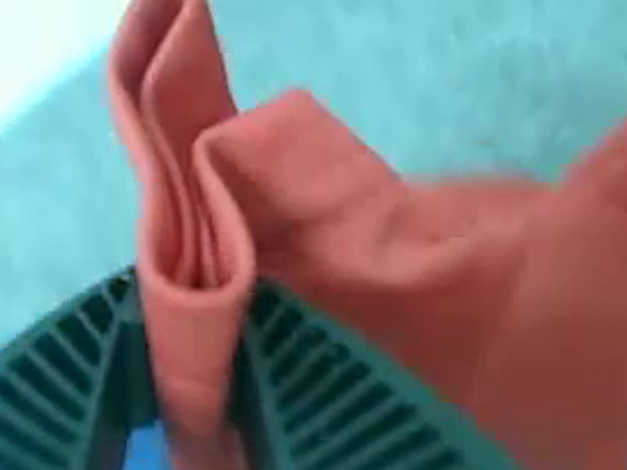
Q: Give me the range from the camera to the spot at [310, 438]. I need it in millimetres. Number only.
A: 102
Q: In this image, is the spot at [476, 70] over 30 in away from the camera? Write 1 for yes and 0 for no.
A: 0
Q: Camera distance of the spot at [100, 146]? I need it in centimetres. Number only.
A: 54.4
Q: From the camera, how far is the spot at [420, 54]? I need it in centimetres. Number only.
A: 50.0
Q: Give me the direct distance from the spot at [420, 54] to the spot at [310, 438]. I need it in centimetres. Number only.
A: 41.5
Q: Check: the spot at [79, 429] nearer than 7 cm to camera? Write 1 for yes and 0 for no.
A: 0
